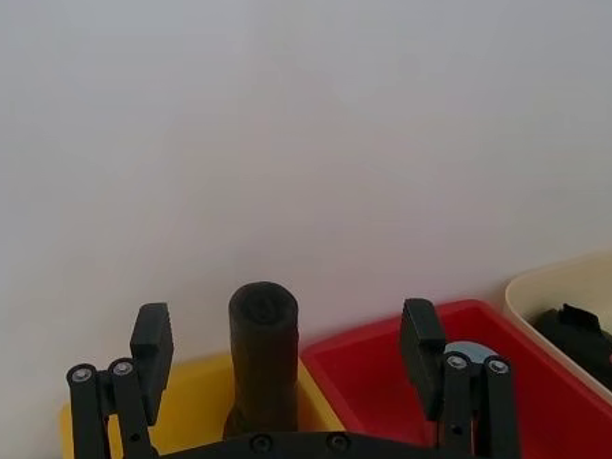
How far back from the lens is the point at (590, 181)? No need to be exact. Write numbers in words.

Fifty-one centimetres

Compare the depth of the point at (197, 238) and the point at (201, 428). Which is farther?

The point at (201, 428)

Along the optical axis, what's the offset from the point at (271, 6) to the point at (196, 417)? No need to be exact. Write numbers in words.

Ten centimetres

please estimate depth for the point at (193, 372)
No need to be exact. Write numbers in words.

Forty-one centimetres

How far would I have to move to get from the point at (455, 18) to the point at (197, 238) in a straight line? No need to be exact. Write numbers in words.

Twenty-three centimetres

